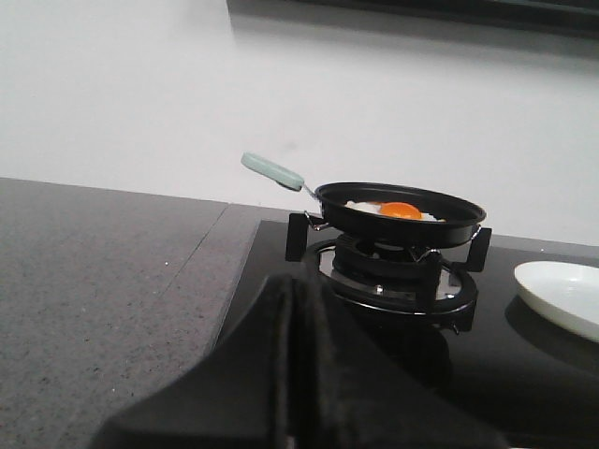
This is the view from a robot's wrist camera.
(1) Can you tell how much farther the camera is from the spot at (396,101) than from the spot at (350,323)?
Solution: Looks like 24.3 inches.
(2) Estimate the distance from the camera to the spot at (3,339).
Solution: 12.1 inches from the camera.
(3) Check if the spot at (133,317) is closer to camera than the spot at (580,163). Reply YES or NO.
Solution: YES
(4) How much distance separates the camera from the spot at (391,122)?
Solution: 28.2 inches or so.
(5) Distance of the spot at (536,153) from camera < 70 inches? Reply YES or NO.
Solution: YES
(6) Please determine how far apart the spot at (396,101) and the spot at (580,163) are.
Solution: About 12.1 inches.
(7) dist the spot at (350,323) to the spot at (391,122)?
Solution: I get 25.9 inches.
